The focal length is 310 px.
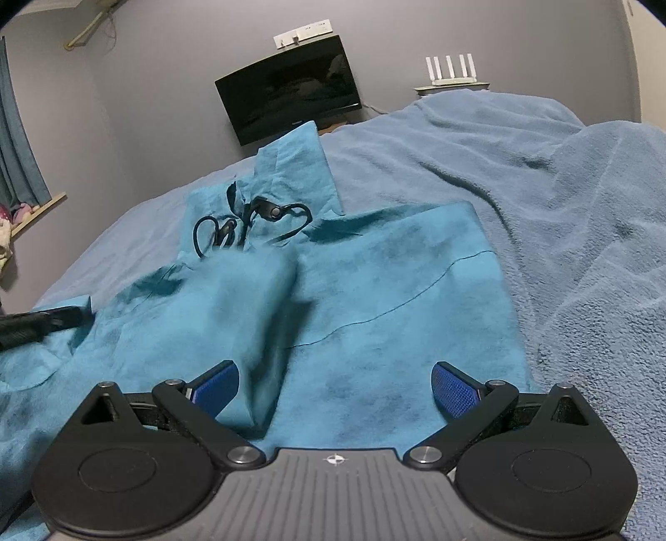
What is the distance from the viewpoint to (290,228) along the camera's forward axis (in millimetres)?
418

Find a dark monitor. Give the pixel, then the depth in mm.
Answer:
(291, 88), 1449 mm

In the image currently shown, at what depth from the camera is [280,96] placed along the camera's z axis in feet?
4.873

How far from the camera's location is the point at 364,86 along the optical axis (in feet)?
5.033

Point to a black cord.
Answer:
[246, 218]

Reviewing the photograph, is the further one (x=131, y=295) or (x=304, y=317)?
(x=131, y=295)

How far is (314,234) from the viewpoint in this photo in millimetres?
389

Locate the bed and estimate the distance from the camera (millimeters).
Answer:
[562,200], 285 millimeters

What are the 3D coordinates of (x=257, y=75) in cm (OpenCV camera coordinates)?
(-45.8, -118.7, 139.8)

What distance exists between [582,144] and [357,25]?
5.512 ft

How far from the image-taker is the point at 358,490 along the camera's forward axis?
49mm

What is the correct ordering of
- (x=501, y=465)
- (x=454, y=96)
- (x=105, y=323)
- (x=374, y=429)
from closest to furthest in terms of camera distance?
(x=501, y=465) < (x=374, y=429) < (x=105, y=323) < (x=454, y=96)

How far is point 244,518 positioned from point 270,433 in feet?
0.590

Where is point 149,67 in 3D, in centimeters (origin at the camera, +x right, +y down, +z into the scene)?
(-135.7, -157.8, 148.0)

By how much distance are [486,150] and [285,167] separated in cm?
34.0

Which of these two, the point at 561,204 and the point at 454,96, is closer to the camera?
the point at 561,204

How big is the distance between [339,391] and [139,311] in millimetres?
361

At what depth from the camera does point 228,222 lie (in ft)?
1.526

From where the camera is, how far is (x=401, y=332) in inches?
9.12

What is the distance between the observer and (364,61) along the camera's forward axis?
1.438 m
